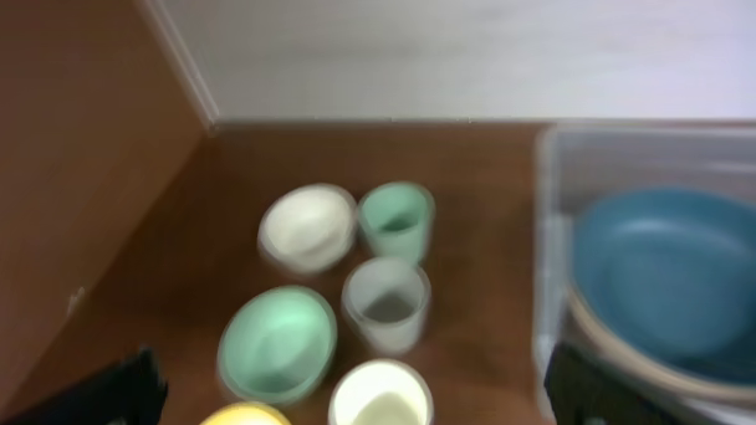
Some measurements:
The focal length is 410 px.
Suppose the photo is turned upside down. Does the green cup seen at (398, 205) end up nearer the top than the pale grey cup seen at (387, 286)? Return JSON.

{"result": "no"}

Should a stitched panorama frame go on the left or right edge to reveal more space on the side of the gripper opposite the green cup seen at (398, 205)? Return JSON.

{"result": "left"}

